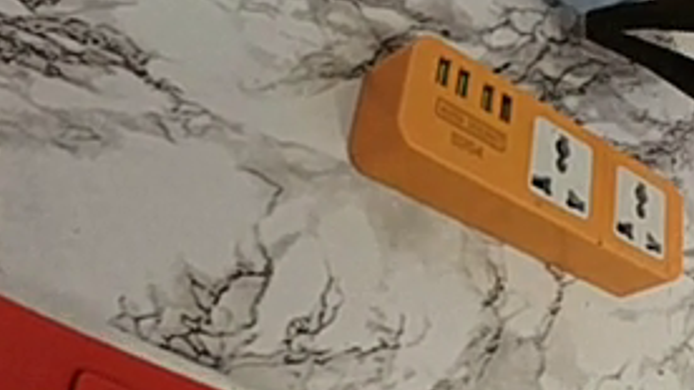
<question>If the photo were flipped horizontally, which side would the orange power strip be on, right or left?</question>
<answer>Left</answer>
<question>Suppose a sheet of paper hides the photo's right half. Would most of the orange power strip be hidden?</question>
<answer>Yes</answer>
